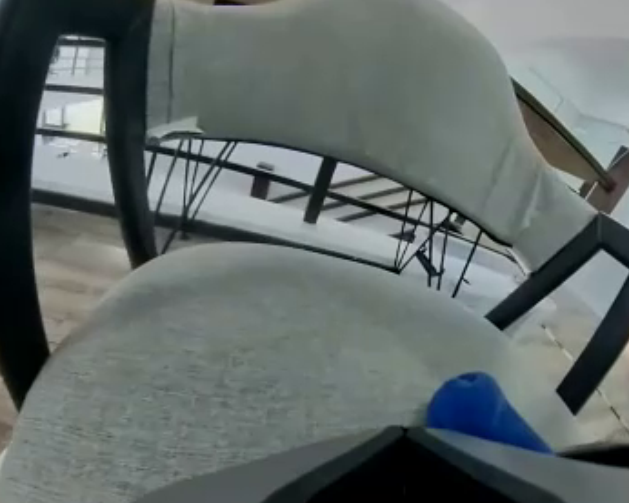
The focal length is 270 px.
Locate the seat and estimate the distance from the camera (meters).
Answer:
(229, 362), 0.155 meters

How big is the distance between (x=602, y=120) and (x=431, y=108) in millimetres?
4732

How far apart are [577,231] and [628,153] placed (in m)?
1.819

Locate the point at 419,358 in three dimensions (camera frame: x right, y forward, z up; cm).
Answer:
(8.0, 19.4, -8.5)

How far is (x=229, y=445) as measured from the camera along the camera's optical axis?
0.361ft

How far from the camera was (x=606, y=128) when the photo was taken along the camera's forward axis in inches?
94.50

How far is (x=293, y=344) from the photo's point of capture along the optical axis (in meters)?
0.181

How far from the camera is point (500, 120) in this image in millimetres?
314

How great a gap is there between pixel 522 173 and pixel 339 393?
14.14 inches

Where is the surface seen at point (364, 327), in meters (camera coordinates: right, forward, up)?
(0.039, 0.216, -0.062)

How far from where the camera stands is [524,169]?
29.7 cm

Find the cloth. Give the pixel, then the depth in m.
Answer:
[479, 413], 0.102 m

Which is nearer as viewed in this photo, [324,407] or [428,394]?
[324,407]

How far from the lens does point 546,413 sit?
0.154 meters

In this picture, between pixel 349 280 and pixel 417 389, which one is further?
pixel 349 280

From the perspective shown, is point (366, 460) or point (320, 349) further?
point (320, 349)

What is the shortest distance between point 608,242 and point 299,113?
384mm

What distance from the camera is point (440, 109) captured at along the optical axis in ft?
1.093

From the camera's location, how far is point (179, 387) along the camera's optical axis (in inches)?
5.21
